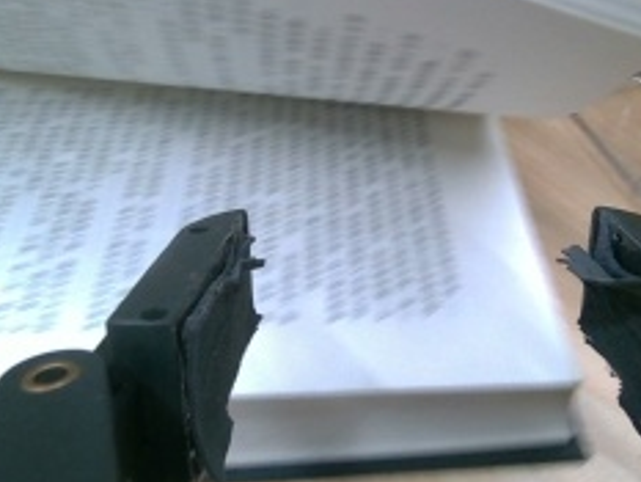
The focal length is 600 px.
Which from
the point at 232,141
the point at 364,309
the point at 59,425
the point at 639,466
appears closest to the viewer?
the point at 59,425

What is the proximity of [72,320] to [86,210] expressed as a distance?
1.65 inches

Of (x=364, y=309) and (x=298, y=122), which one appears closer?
(x=364, y=309)

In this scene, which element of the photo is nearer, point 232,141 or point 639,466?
point 639,466

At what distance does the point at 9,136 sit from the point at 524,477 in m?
0.207

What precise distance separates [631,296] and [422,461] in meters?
0.093

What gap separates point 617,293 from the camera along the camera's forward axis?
3.35 inches

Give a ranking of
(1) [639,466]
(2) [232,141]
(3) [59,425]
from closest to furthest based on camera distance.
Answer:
(3) [59,425] < (1) [639,466] < (2) [232,141]

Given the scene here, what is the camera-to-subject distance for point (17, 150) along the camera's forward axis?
0.222m

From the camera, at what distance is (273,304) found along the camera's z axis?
0.185 metres

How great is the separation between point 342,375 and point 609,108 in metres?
0.166

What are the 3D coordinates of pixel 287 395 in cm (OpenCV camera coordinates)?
(-0.8, 4.1, 16.5)

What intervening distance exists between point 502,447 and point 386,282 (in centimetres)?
5.9

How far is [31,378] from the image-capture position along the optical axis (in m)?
0.069

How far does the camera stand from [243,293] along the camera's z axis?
0.305 ft

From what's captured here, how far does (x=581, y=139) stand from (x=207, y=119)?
149mm

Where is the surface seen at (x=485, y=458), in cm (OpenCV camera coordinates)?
(4.4, 5.7, 15.8)

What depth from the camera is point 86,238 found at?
199mm

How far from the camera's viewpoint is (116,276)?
0.190 metres

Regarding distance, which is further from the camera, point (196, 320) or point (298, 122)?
point (298, 122)

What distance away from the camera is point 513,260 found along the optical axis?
7.64 inches

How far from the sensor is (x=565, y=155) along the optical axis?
0.741 feet

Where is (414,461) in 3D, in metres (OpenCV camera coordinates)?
(0.025, 0.057, 0.158)
